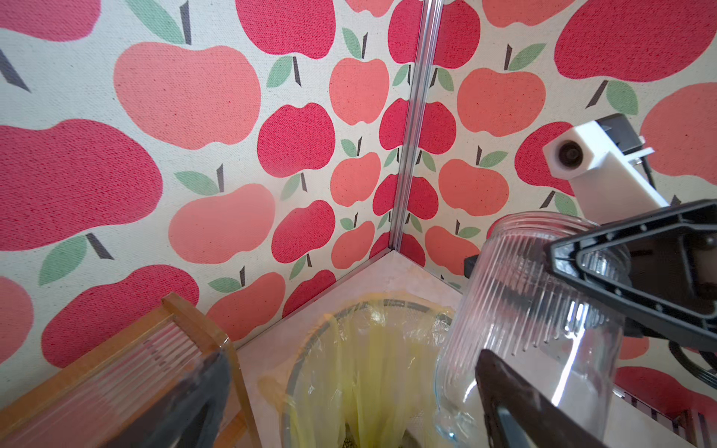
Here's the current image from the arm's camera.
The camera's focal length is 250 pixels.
### Find the distance between the liner at (372, 361) and the camera. A rough figure will do.
Approx. 319 millimetres.

### Looking at this photo, is the spot at pixel (189, 304) farther from the camera than the spot at pixel (92, 431)?
Yes.

### camera to the spot at pixel (236, 341) distance pls
A rough figure will do.
Approx. 566 millimetres.

### Is the spot at pixel (450, 224) or is the spot at pixel (62, 407) the farther one from the camera?
The spot at pixel (450, 224).

### what is distance of the spot at pixel (345, 172) to the camera
A rough figure will do.
Approx. 640 millimetres.

### What distance separates the spot at pixel (369, 286) from the camera? A rough figure will do.
Approx. 733 millimetres.

### How far would I have to move to get from the spot at pixel (236, 341) to the liner at (372, 361) in a straight line? A rough figure will do.
Approx. 390 millimetres.

